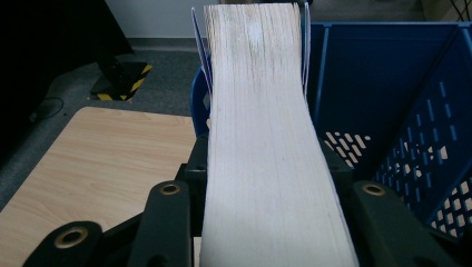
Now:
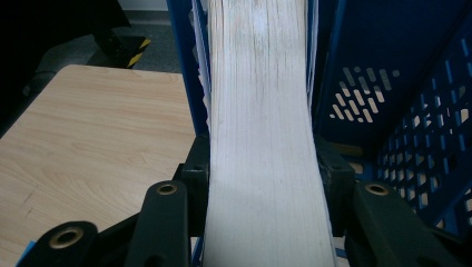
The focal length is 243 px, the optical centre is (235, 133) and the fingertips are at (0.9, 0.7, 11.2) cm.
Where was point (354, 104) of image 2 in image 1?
[341, 149]
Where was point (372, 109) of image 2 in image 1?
[356, 153]
